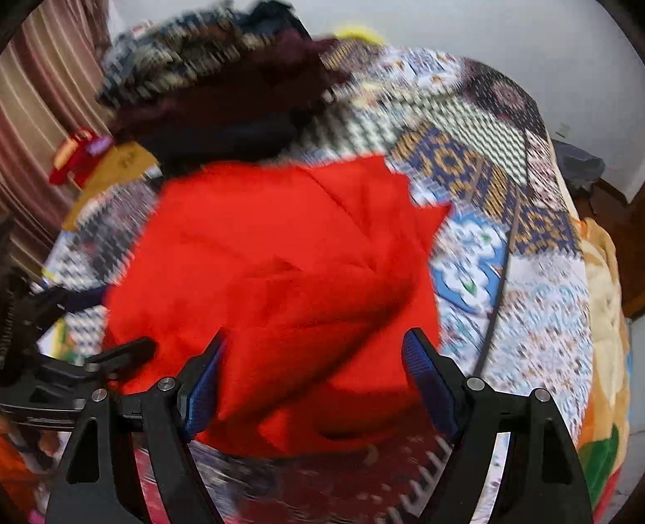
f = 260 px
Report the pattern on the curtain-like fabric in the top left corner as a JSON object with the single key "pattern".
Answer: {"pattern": "stripes"}
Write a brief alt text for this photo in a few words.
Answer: Gripper over red cloth on patchwork-patterned fabric
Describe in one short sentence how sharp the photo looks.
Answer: The image is slightly soft, with some blur, especially towards the left side.
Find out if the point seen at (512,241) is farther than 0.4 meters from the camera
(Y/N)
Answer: N.
